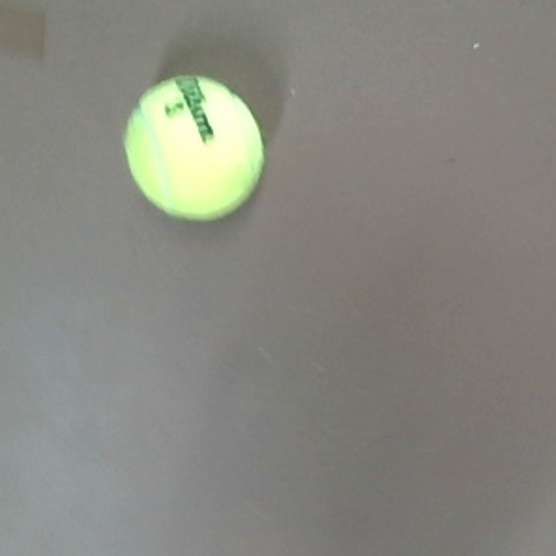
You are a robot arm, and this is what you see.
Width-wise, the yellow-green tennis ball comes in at 0.067m.
